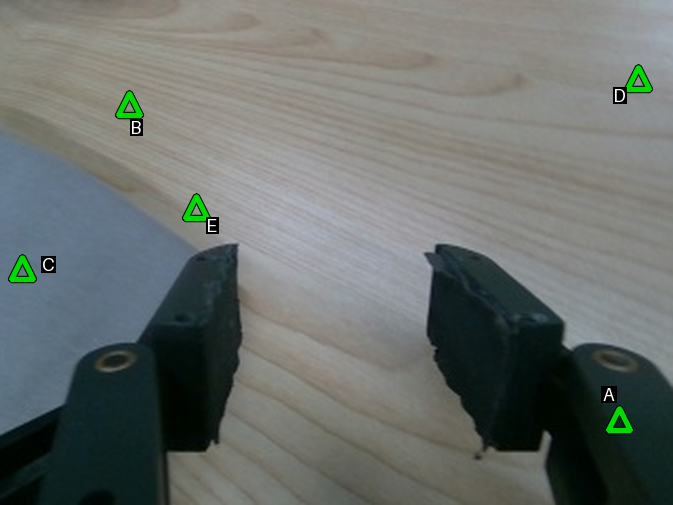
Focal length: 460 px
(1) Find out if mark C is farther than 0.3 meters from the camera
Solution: no
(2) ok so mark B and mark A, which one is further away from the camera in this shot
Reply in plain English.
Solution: Of mark B and mark A, the more distant from the viewpoint is mark B.
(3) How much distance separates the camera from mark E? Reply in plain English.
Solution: In this image, the depth of mark E is roughly 0.172 meters.
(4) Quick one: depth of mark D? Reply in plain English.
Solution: Looking through the camera, mark D is about 0.154 meters away.
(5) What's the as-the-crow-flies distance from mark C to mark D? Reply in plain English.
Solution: distance from mark C to mark D is roughly 0.208 meters
